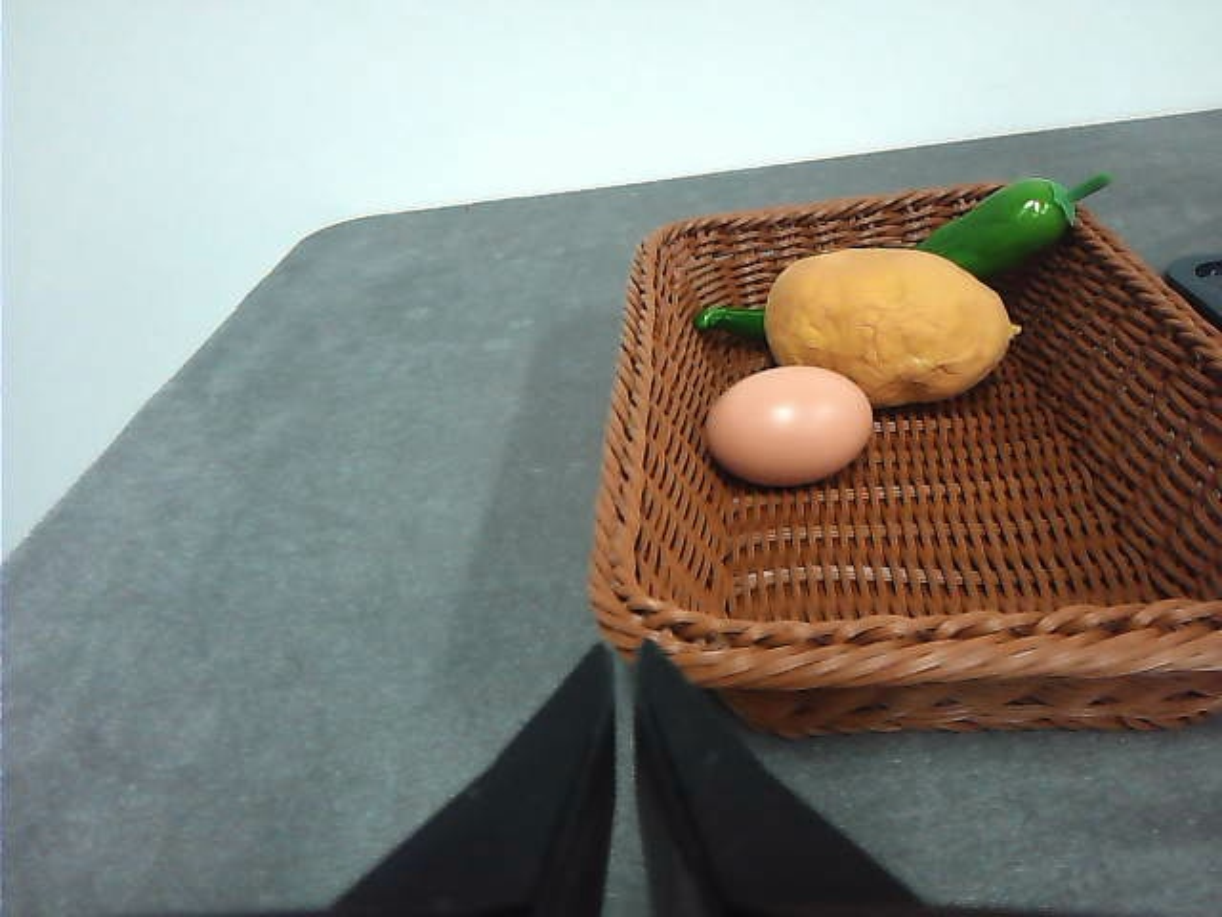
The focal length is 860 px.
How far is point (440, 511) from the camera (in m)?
0.360
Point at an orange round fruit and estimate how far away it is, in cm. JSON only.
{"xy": [892, 321], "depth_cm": 32.1}
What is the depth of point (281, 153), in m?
0.700
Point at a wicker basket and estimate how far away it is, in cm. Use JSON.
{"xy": [669, 554], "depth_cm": 25.5}
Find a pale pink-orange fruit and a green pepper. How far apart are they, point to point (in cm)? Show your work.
Pale pink-orange fruit: at (787, 423), depth: about 30.1 cm
Green pepper: at (997, 228), depth: about 36.4 cm
Offset in the image plane: about 13.0 cm
Depth offset = 36.4 - 30.1 = 6.3 cm
Total distance = sqrt(offset in the image plane^2 + depth offset^2) = sqrt(13.0^2 + 6.3^2) = 14.4 cm
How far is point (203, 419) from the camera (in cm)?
45.4
